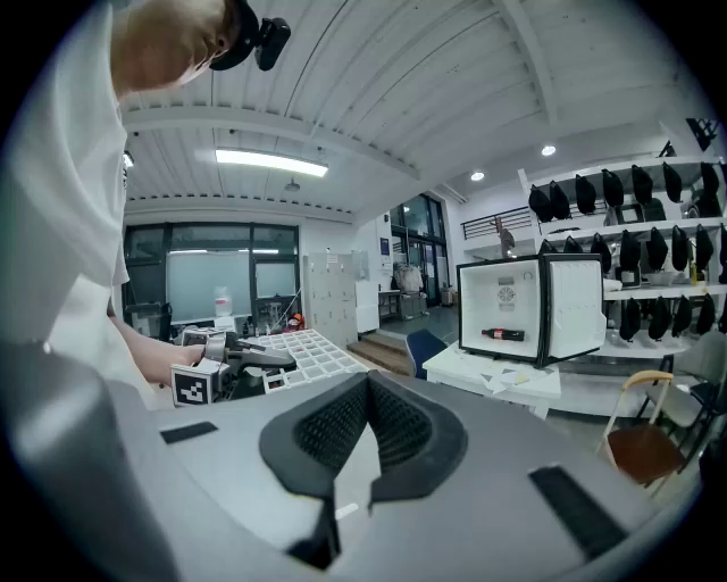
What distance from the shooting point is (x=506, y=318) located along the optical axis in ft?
2.595

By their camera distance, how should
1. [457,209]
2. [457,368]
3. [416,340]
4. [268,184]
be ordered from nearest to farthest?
[457,368] < [416,340] < [268,184] < [457,209]

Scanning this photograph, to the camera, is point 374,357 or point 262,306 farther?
point 262,306

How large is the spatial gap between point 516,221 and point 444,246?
2.468 metres

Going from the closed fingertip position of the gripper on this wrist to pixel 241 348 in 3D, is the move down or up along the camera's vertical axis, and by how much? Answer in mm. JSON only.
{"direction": "down", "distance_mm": 40}

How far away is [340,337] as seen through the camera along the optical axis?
2.982 metres

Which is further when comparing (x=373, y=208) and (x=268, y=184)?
(x=373, y=208)

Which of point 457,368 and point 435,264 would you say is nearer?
point 457,368

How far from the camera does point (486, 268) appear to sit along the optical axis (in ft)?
2.375

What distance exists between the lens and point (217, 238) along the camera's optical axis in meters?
2.376

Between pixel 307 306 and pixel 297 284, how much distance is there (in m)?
0.597

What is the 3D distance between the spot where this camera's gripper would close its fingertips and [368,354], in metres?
2.622

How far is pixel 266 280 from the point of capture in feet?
9.492

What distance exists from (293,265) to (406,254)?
3.020 metres

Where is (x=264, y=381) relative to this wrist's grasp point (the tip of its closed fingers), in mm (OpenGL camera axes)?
(-149, -87, -114)

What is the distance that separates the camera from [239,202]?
2.324 m

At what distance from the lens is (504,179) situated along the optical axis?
13.061 ft

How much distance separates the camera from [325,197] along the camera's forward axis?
2.797 metres

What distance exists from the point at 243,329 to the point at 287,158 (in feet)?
8.814

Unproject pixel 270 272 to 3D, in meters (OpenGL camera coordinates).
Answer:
(-1.780, 0.314, -2.939)

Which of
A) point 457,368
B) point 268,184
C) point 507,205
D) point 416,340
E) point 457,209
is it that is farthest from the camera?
point 457,209

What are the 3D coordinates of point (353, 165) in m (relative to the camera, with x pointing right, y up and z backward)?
(-0.181, 1.647, -2.008)

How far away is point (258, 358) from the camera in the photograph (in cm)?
23.1

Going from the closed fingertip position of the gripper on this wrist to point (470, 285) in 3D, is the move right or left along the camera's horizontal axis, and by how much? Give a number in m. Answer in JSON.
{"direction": "right", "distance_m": 0.575}

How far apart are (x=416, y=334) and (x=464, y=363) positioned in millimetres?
476

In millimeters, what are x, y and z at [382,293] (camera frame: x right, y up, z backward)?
(330, -103, -3827)

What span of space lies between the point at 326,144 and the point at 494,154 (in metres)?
1.875
